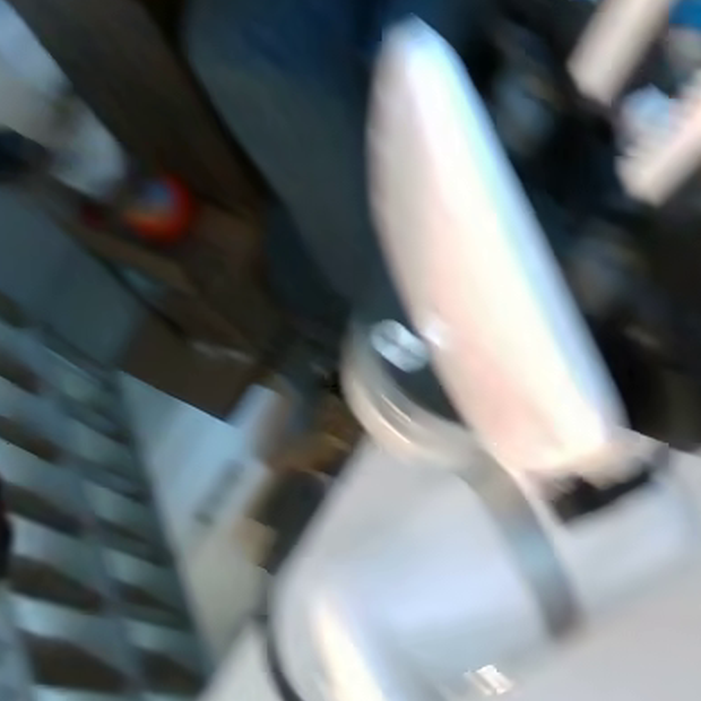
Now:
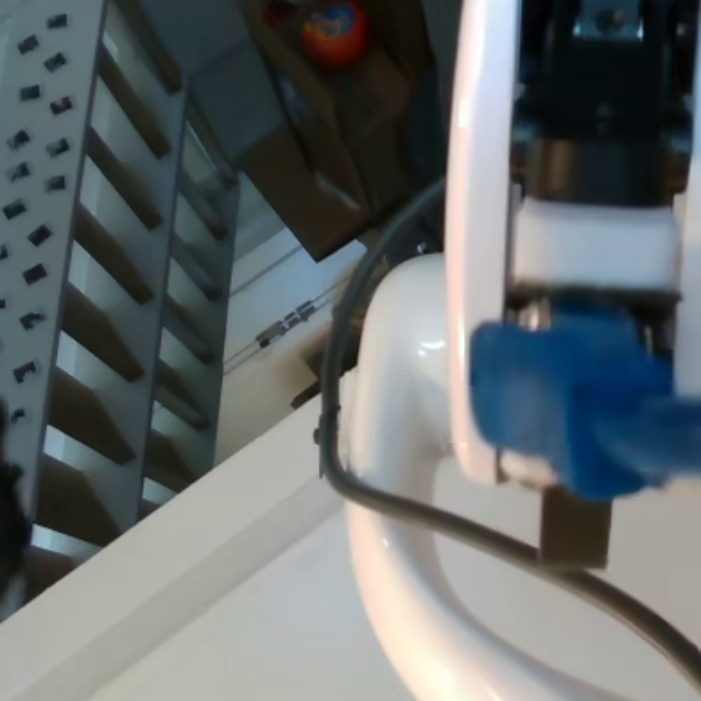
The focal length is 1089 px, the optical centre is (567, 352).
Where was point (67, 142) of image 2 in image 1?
out of view
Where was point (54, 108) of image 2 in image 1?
out of view
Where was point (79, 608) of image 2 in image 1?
out of view
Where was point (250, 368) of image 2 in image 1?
[204, 550]
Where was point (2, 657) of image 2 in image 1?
out of view
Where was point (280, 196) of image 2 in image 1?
[166, 378]
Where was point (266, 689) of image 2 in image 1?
out of view
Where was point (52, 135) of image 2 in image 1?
out of view
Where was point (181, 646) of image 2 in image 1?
out of view
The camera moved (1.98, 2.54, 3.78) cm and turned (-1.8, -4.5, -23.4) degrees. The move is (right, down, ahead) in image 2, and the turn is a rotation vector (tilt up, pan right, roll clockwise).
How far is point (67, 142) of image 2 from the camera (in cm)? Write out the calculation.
Match in image 1: out of view, so can't triangulate
Depth ≈ 325.3 cm
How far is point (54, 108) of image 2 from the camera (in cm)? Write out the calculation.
Match in image 1: out of view, so can't triangulate
Depth ≈ 330.9 cm
